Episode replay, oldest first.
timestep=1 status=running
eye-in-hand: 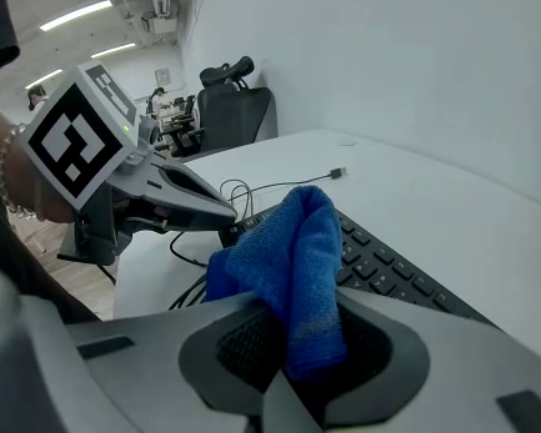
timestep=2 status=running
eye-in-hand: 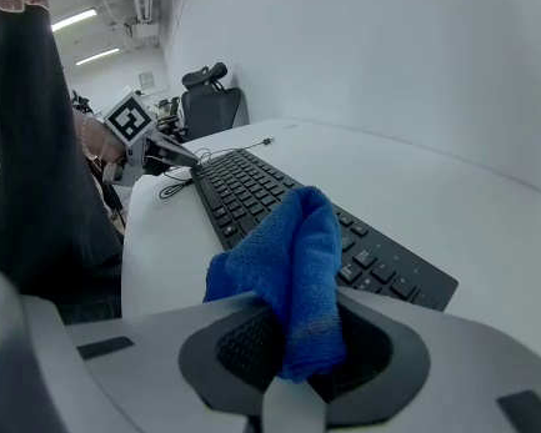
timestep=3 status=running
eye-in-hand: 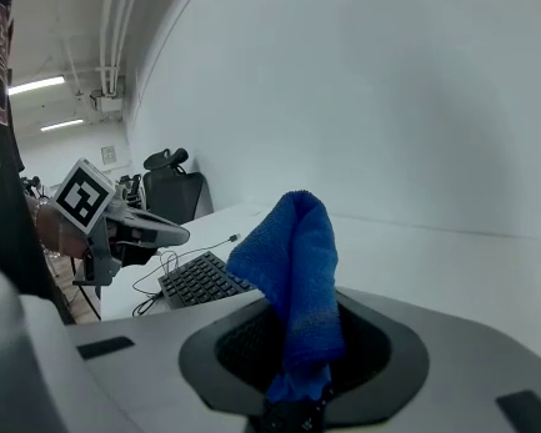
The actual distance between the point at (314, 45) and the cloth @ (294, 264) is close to 594 millimeters.
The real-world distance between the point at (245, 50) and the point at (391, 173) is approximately 719 millimeters.
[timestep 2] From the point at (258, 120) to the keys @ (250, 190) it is 871 millimeters.
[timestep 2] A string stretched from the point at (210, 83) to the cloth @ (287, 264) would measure 1385 millimeters.
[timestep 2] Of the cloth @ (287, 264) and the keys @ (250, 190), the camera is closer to the cloth.
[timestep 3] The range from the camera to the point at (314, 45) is 395 millimeters.
